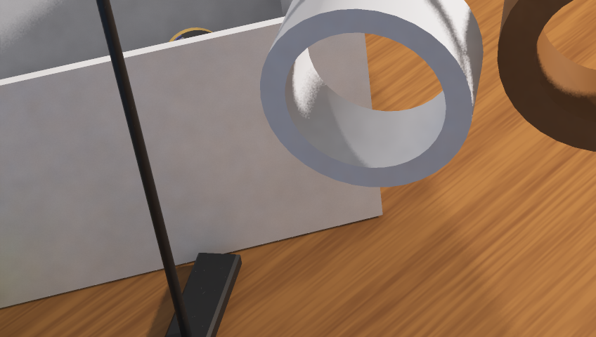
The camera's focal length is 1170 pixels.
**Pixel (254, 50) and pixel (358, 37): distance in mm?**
68

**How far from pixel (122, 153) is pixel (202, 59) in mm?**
83

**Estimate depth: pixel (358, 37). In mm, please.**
738

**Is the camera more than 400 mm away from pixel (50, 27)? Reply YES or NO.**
YES

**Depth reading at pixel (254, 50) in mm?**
726

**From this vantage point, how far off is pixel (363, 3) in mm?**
515

